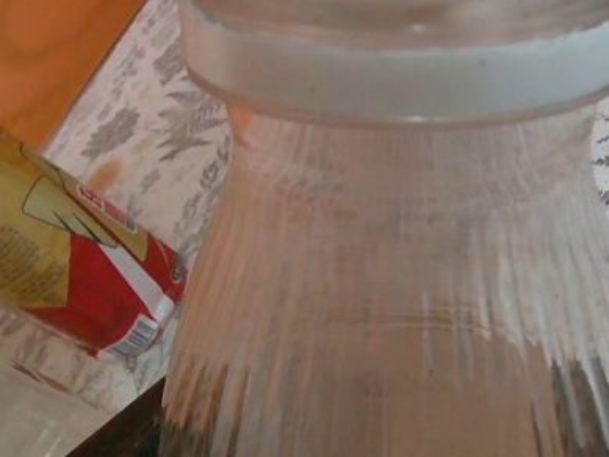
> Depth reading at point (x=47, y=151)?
about 58.8 centimeters
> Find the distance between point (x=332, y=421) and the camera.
about 6.3 centimeters
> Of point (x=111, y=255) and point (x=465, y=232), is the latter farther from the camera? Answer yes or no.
no
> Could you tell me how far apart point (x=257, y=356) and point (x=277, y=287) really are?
about 0.7 centimeters
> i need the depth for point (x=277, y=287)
about 6.7 centimeters
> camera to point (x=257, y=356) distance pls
about 6.6 centimeters
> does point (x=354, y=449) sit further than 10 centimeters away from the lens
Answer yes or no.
no
